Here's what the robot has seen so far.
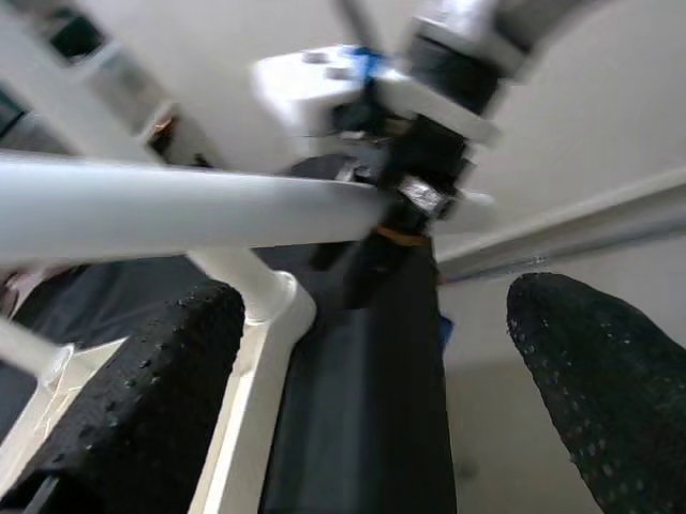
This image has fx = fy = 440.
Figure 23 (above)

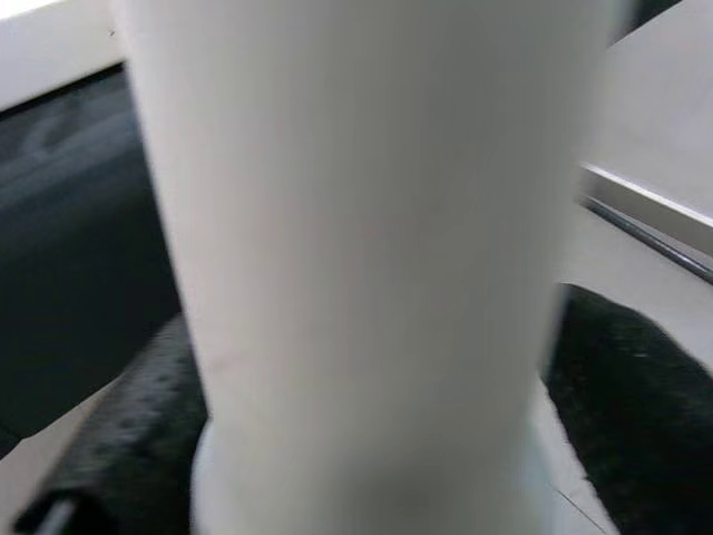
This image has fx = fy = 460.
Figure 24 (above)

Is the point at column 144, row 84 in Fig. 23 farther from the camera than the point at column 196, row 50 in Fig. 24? Yes.
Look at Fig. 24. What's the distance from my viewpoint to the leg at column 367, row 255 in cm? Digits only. 5.0
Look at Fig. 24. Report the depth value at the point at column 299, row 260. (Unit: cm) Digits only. 5.2
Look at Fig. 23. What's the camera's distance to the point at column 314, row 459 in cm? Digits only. 27.3
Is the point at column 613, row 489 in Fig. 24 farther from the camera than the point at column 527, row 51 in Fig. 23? No.
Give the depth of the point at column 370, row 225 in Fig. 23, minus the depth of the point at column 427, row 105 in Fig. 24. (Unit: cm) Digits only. 22.6
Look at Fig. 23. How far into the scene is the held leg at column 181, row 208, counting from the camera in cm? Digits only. 20.8
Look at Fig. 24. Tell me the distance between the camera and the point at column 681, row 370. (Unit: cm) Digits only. 6.1
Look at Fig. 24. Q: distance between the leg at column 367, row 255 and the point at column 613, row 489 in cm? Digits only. 4.9
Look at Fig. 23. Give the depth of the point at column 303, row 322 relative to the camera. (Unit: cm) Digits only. 35.5
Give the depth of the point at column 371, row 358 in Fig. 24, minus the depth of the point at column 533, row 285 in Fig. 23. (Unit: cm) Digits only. -3.9
